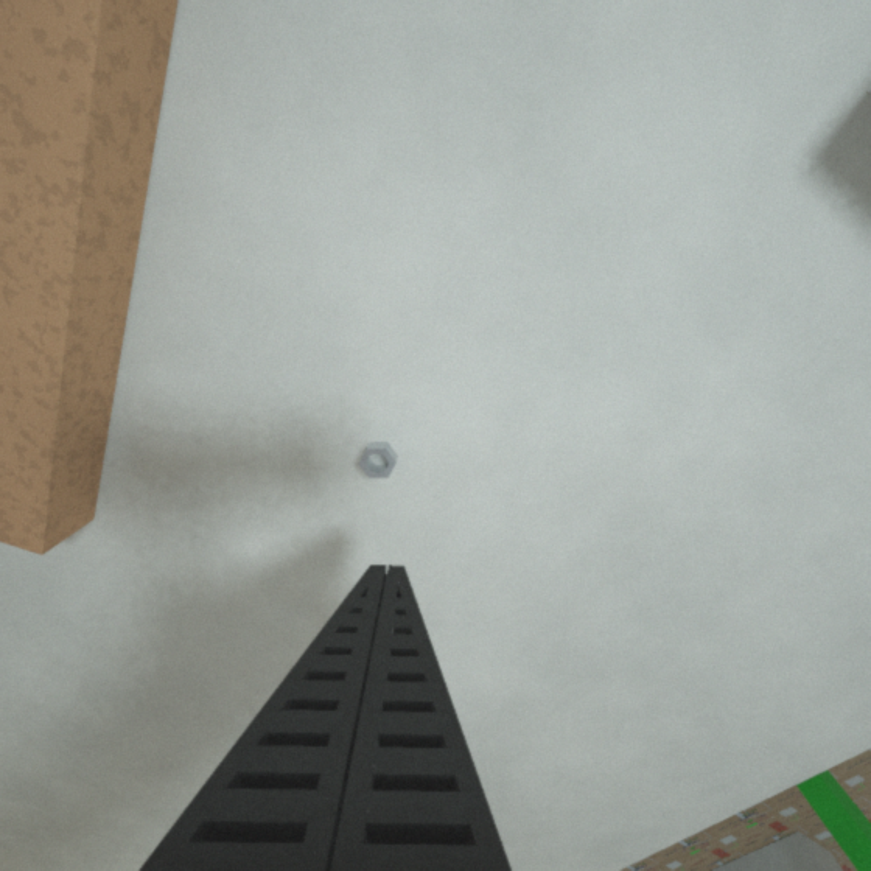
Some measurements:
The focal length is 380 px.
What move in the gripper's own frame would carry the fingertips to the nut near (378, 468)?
1.0 centimetres to the left, 0.3 centimetres up, 5.5 centimetres forward

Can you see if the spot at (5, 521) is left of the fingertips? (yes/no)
Yes

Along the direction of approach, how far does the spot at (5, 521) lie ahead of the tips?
3.4 centimetres

